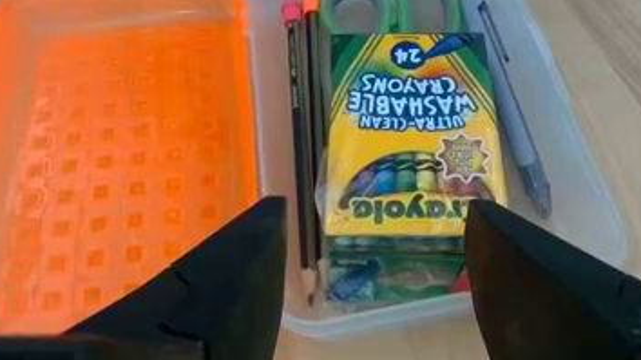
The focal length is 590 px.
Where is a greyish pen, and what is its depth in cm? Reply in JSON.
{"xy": [475, 11], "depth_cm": 31.3}
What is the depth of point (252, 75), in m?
0.283
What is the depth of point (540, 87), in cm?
27.0
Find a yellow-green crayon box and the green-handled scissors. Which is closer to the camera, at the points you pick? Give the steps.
Yellow-green crayon box: pixel (415, 138), depth ≈ 24.1 cm
Green-handled scissors: pixel (395, 6), depth ≈ 32.5 cm
Compare the depths: 24.1 < 32.5
Closer to the camera: yellow-green crayon box
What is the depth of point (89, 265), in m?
0.263
